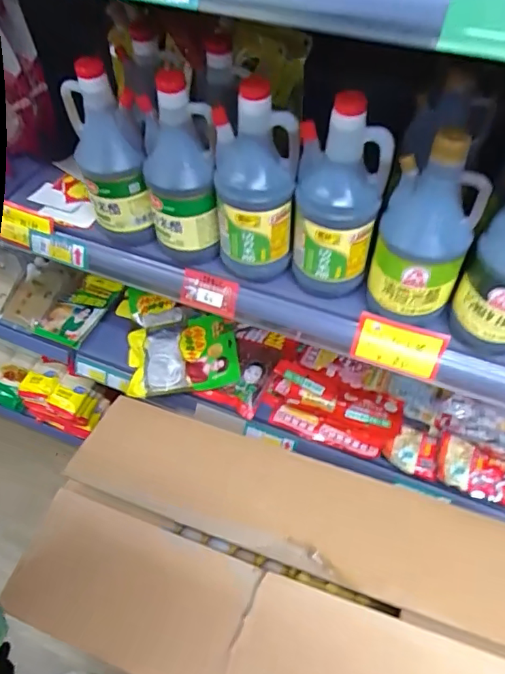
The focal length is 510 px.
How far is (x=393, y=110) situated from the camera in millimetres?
696

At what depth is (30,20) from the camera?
2.373 feet

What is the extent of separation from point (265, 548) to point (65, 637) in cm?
24.4

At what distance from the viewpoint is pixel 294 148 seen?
1.670 feet

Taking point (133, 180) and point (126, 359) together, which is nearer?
point (133, 180)

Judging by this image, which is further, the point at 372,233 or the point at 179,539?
the point at 179,539

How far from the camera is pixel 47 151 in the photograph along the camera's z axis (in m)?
0.84

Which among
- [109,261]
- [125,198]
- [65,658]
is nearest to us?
[125,198]

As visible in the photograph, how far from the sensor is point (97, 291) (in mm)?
1079

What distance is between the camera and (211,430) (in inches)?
28.64

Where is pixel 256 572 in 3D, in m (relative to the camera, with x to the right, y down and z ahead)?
(0.004, 0.274, 0.598)

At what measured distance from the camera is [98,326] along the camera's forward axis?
1008 mm

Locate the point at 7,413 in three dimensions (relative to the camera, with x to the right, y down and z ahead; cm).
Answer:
(-63.3, 19.8, 132.4)

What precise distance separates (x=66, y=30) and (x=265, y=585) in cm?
76.4

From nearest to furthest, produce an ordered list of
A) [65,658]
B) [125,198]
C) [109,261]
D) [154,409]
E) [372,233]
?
[372,233], [125,198], [109,261], [154,409], [65,658]

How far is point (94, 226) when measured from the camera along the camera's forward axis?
0.69 metres

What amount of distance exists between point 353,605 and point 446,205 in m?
0.43

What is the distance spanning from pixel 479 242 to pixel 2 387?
117.6cm

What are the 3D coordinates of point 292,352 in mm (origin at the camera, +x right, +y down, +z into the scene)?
(71, 28, 914)

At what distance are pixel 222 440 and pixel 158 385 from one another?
0.800 feet

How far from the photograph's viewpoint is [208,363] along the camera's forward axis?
91.9cm

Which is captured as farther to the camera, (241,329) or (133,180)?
(241,329)

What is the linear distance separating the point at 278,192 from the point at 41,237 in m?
0.36
